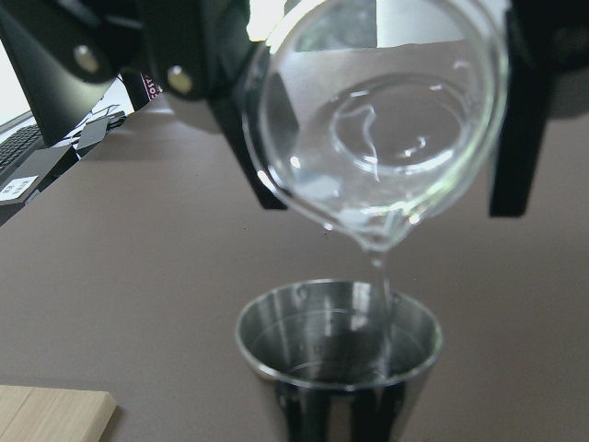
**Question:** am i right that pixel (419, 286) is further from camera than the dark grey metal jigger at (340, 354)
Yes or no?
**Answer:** yes

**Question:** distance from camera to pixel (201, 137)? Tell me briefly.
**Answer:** Around 73.7 cm.

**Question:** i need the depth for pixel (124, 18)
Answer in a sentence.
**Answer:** It's 8.4 cm away.

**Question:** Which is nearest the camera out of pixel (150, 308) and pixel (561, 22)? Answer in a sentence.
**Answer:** Pixel (561, 22) is closer.

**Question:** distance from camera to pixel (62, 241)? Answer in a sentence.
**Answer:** I'd say 52.2 cm.

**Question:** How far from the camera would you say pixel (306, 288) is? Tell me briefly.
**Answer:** Somewhere near 12.2 cm.

